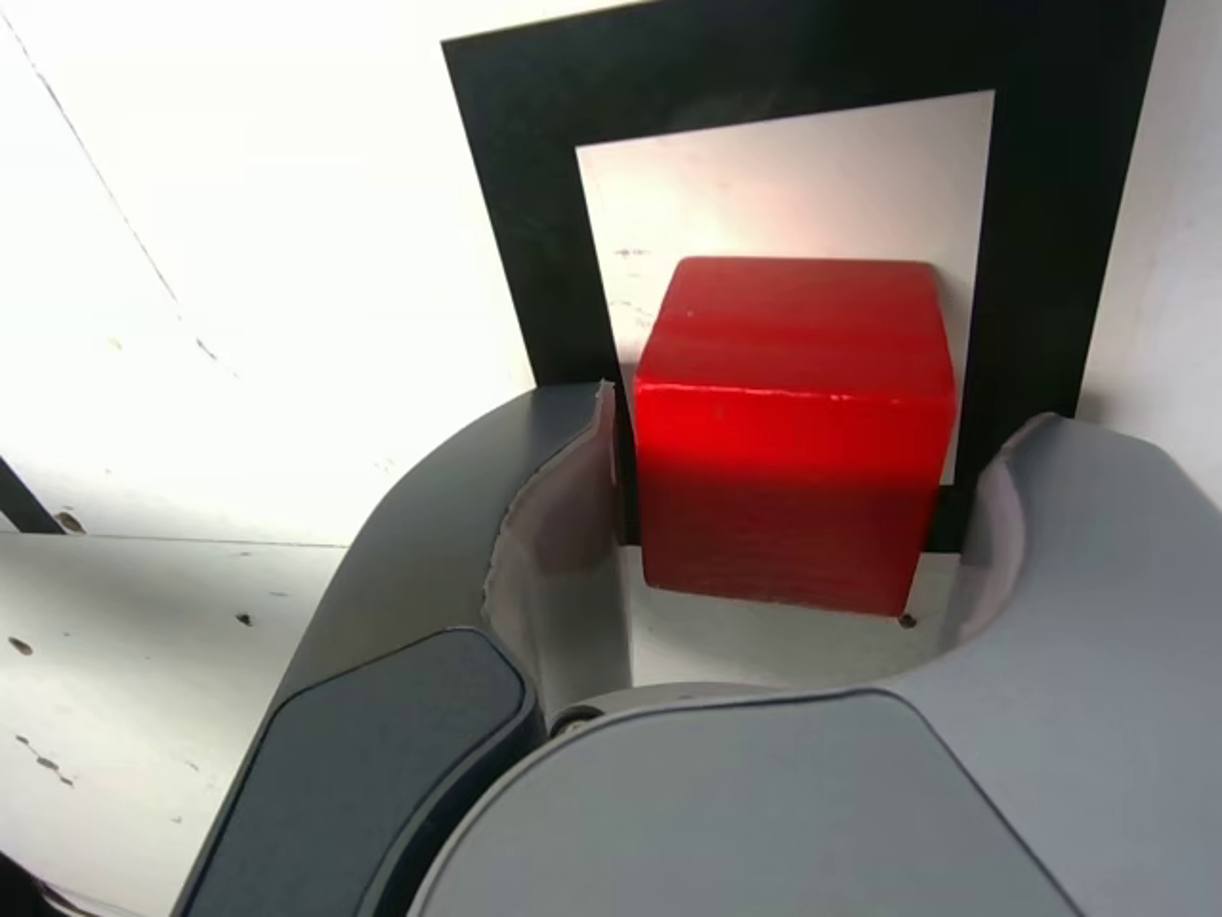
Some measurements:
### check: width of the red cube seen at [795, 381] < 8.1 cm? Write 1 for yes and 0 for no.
1

